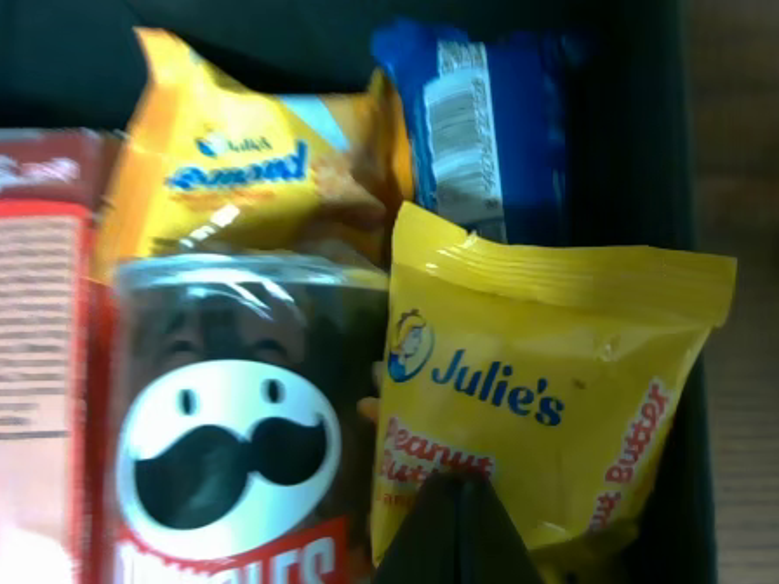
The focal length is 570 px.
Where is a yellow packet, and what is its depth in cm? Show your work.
Pixel: (548, 336)
Endpoints: (382, 381), (669, 430)
Apparent size = sqrt((669 - 382)^2 + (430 - 381)^2) = 291 px
Real size: about 4.9 cm
Depth = focal length * real size / apparent size = 570 * 4.9 / 291 = 9.6 cm
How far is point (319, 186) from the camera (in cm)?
13.7
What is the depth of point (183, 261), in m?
0.105
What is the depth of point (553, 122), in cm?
13.4
